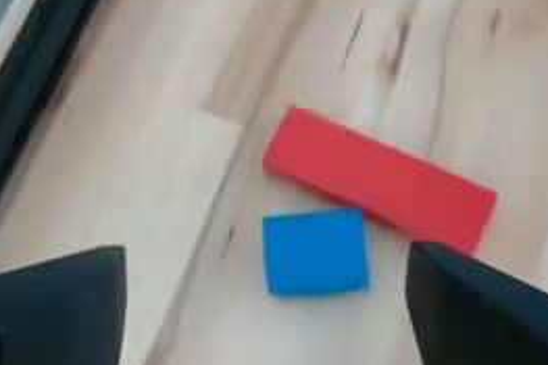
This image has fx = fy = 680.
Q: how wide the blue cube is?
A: 4.0 cm.
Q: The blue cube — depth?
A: 26.0 cm.
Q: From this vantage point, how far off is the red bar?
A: 27.1 cm.
